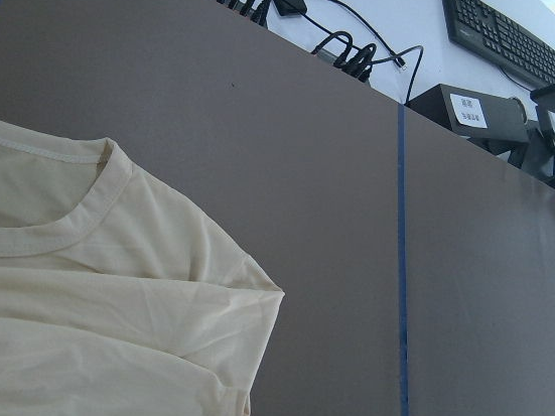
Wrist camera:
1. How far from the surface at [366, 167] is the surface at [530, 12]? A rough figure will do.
~966 mm
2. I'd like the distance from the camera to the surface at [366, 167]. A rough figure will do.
Maybe 485 mm.
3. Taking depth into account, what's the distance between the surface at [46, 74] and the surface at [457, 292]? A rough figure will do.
Roughly 446 mm in a straight line.
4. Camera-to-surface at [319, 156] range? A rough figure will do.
Roughly 451 mm from the viewpoint.
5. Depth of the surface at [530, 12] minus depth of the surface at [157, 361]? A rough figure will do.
The surface at [530, 12] is 844 mm farther back.
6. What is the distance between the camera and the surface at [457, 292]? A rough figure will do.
515 mm or so.
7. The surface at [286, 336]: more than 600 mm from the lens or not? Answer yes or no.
No.
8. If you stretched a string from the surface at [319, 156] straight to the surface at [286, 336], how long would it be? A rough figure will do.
roughly 174 mm
